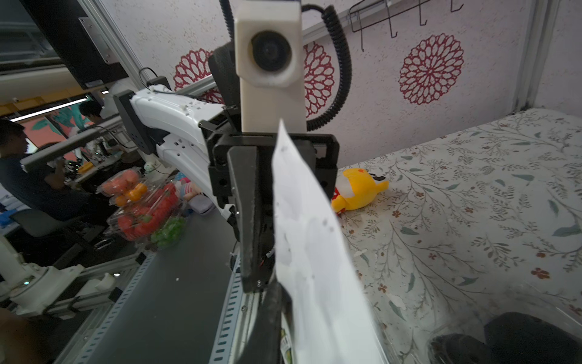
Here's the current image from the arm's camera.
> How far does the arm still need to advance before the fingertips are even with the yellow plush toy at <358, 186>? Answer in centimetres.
roughly 34.0 centimetres
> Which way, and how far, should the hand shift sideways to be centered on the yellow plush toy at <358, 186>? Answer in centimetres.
15.4 centimetres to the right
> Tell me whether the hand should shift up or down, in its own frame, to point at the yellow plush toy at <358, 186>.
down
